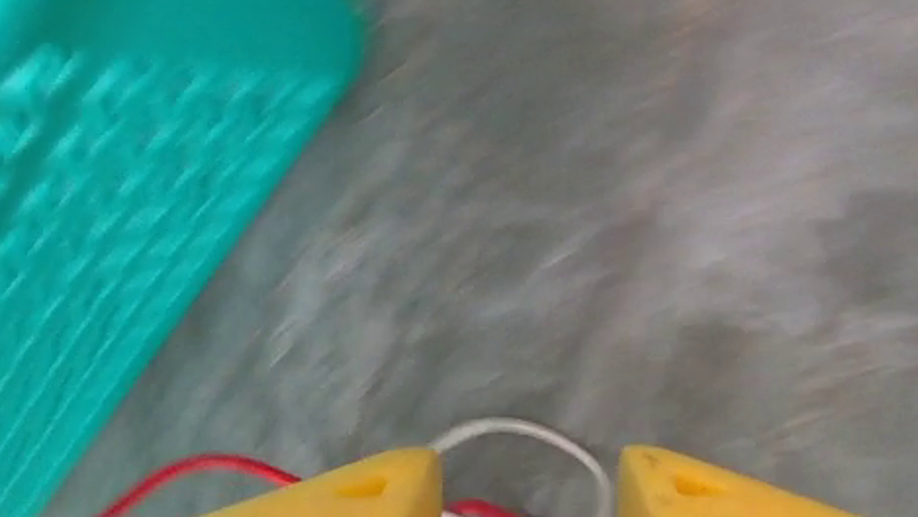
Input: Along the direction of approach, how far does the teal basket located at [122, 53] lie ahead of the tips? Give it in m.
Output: 0.036
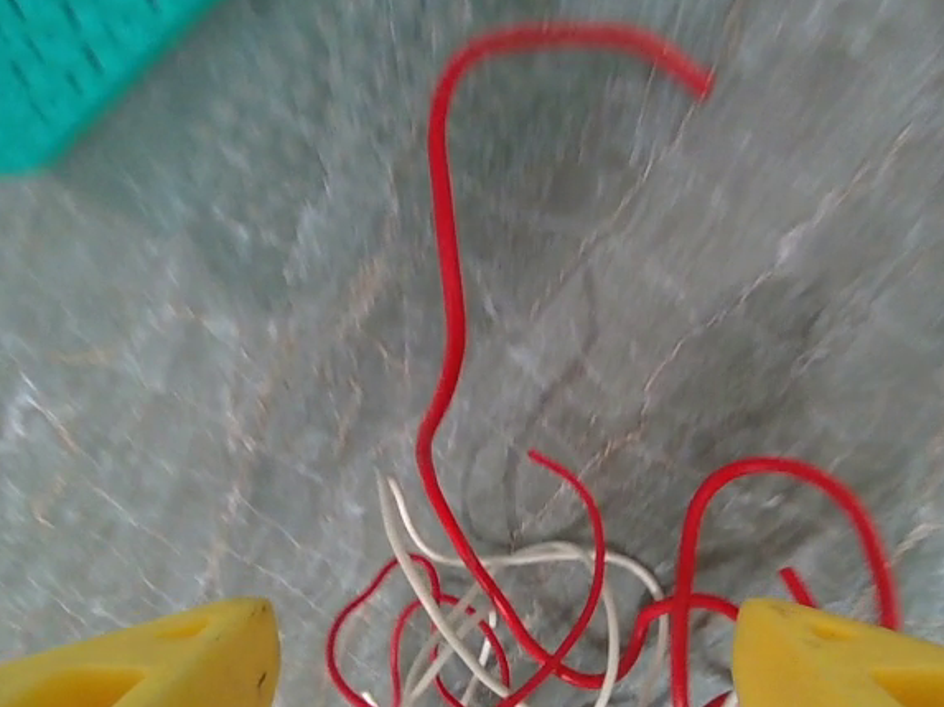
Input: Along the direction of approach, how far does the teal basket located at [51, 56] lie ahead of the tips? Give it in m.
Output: 0.097
